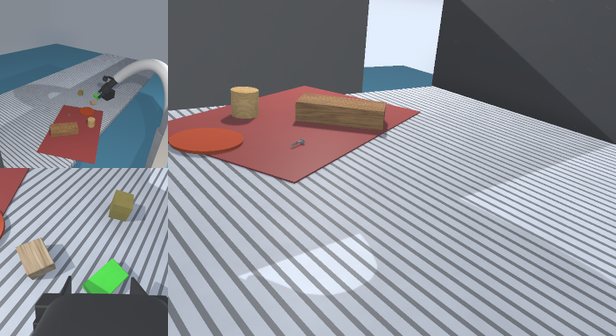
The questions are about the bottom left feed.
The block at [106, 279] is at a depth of 14.5cm.
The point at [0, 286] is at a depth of 15.2cm.
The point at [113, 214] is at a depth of 20.5cm.
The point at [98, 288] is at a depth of 14.0cm.
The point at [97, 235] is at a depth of 19.5cm.
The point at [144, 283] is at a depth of 16.9cm.
